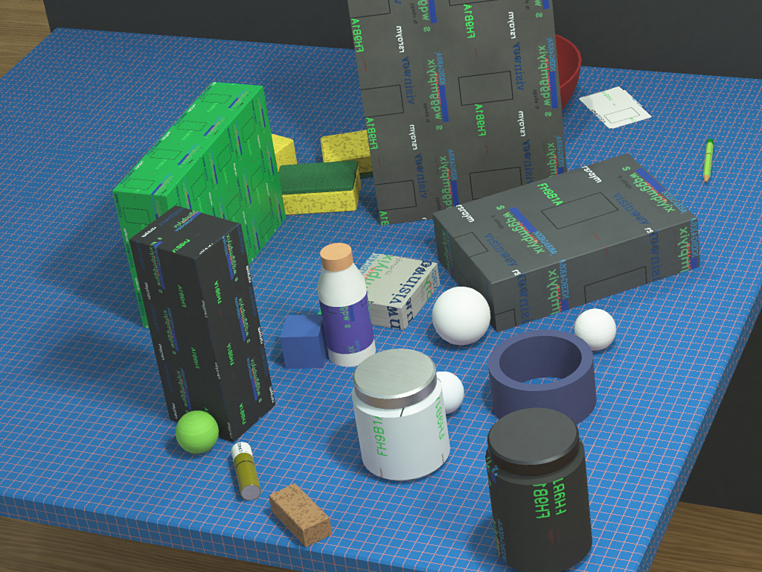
viewer distance to the box located at column 566, row 240: 200 cm
point column 28, row 124 compared to point column 303, row 312, nearer: Point column 303, row 312
the battery located at column 245, row 471 camera depth: 182 cm
point column 472, row 167/point column 0, row 538 farther from lens: Point column 0, row 538
